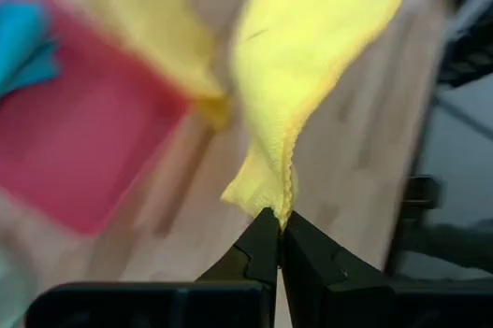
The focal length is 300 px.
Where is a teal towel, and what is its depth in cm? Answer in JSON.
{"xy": [5, 48], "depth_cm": 31.2}
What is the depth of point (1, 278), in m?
0.306
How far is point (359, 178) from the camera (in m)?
0.485
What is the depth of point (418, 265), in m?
0.486
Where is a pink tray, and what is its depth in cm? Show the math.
Location: (65, 144)
Edges: (19, 198), (120, 53)
Size in the image = √((120 − 19)² + (198 − 53)²) = 177 px
Physical size ≈ 21.1 cm
Distance = focal length × physical size / size in the image = 300 × 21.1 / 177 = 35.8 cm
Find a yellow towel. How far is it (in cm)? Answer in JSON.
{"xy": [156, 26], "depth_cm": 40.9}
